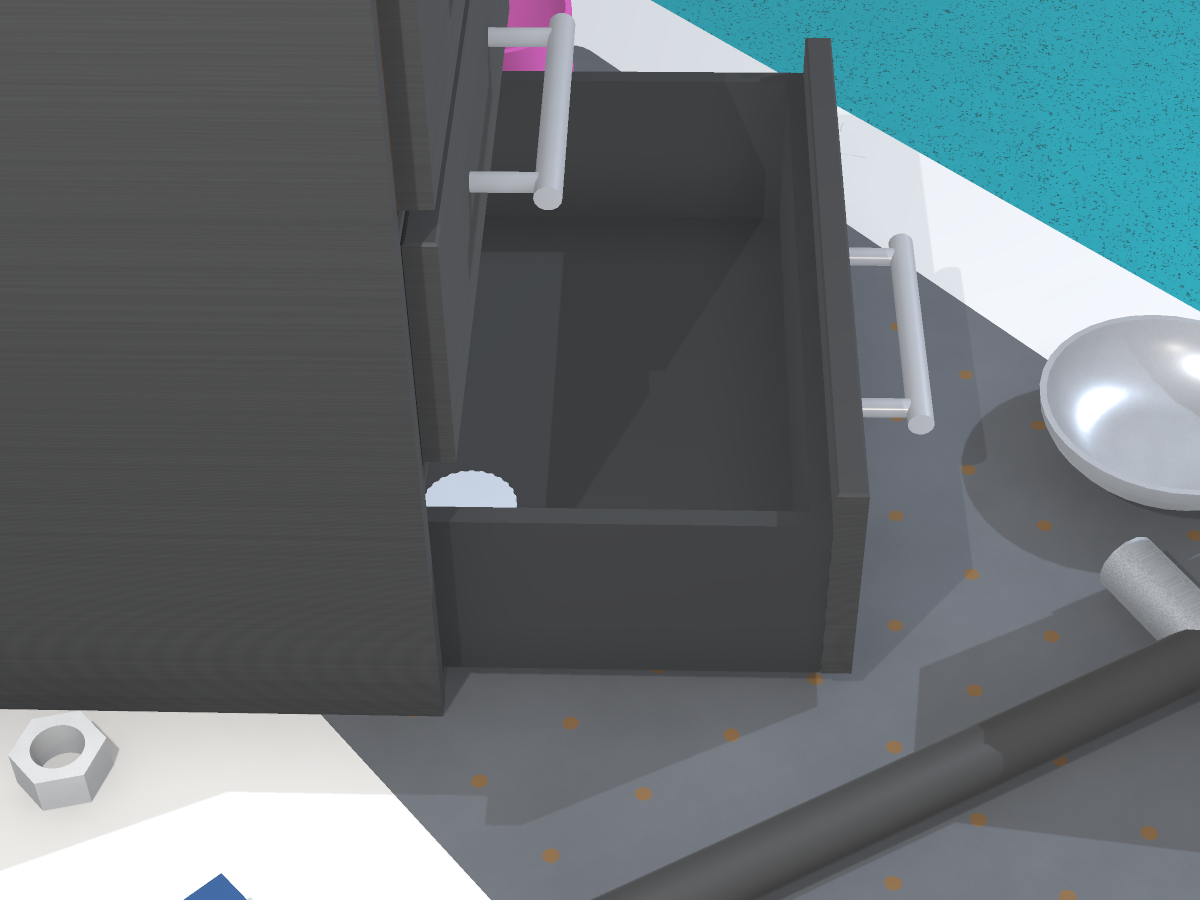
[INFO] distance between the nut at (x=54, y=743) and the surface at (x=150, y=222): 24.9 cm
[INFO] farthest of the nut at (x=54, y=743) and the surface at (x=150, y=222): the nut at (x=54, y=743)
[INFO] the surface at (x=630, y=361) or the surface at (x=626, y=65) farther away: the surface at (x=626, y=65)
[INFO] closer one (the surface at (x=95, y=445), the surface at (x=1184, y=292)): the surface at (x=95, y=445)
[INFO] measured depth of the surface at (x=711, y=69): 116.6 cm
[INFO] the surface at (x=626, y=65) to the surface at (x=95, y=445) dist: 51.6 cm
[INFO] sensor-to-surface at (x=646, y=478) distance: 91.5 cm
